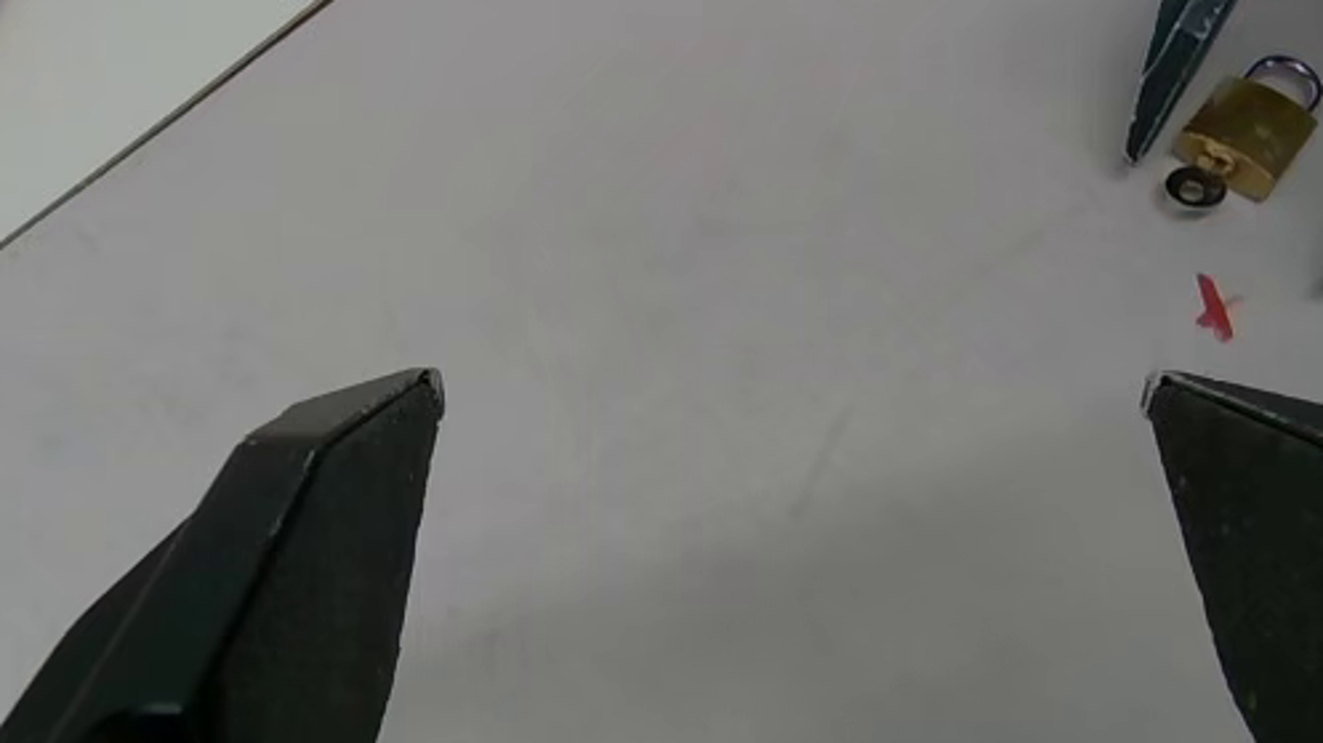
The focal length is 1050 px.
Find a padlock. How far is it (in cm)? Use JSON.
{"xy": [1249, 131], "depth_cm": 23.4}
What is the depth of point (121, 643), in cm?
6.2
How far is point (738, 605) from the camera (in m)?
0.190
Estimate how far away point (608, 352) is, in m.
0.216
